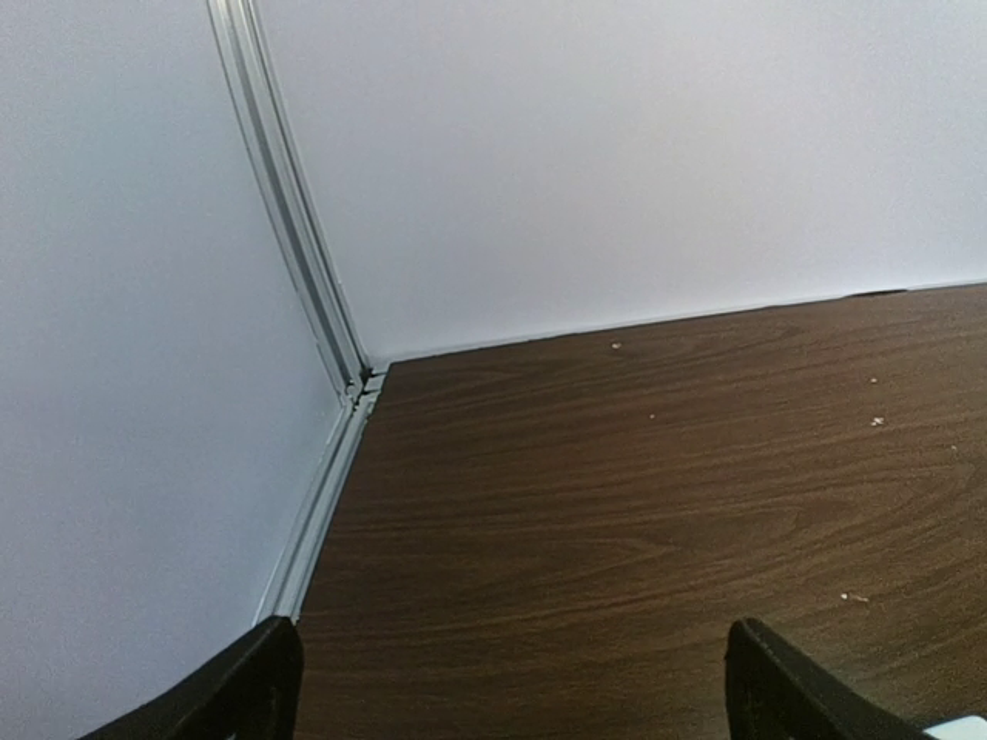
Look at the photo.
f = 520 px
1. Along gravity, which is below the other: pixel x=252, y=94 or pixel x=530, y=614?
Pixel x=530, y=614.
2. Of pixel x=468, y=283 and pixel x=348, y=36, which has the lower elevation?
Pixel x=468, y=283.
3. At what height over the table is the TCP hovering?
12.0 centimetres.
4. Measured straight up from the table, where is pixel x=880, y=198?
8.6 centimetres.
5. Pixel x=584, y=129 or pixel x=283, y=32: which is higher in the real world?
Pixel x=283, y=32.
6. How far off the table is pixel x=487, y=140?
17.2 centimetres.
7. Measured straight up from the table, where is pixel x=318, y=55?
28.1 centimetres.
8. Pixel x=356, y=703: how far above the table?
0.0 centimetres.
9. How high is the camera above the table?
21.4 centimetres.
